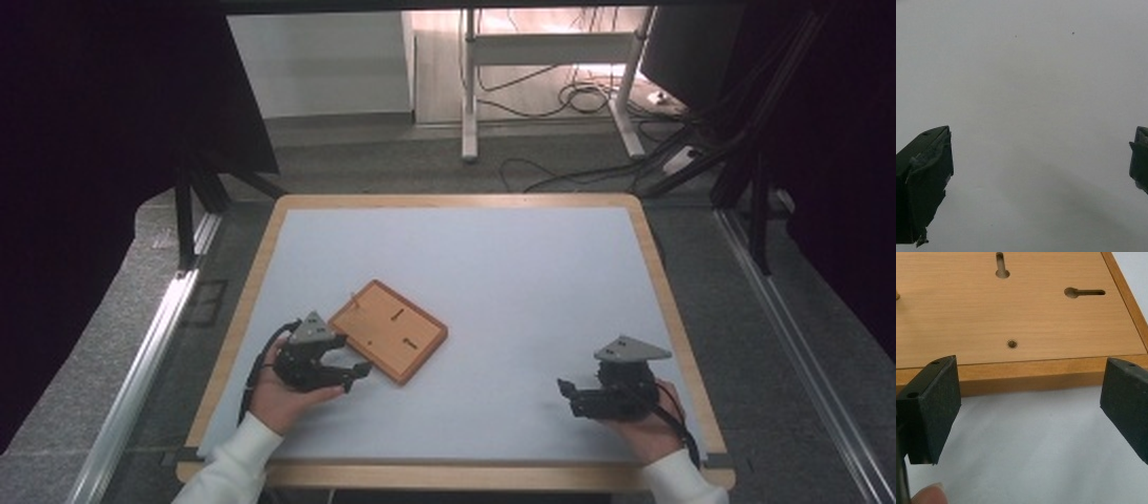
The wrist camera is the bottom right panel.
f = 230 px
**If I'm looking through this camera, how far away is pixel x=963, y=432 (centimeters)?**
Approx. 11.7 centimeters.

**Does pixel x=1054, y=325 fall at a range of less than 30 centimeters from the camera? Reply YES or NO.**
YES.

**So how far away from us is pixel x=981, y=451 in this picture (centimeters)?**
Approx. 11.3 centimeters.

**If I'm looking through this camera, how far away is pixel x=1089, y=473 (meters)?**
Approx. 0.114 meters.

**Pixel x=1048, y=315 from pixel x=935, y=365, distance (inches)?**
Approx. 3.1 inches.

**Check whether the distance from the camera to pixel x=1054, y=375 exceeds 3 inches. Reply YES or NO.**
YES.

